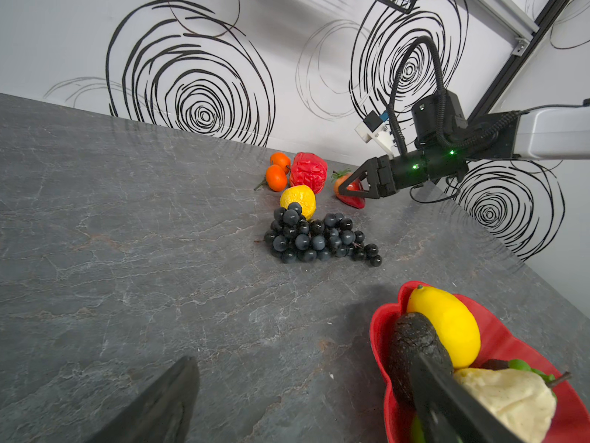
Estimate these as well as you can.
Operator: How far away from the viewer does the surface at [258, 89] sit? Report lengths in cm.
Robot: 54.8 cm
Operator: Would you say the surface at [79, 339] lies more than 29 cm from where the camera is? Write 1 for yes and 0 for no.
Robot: 0
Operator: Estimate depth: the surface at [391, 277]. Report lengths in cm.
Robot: 37.7 cm
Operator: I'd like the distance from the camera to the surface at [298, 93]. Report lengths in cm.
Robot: 57.8 cm
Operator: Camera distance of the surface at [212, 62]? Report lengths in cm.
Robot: 49.7 cm
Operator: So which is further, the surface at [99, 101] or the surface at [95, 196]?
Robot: the surface at [99, 101]
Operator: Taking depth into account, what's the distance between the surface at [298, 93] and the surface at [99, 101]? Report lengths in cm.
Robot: 38.9 cm
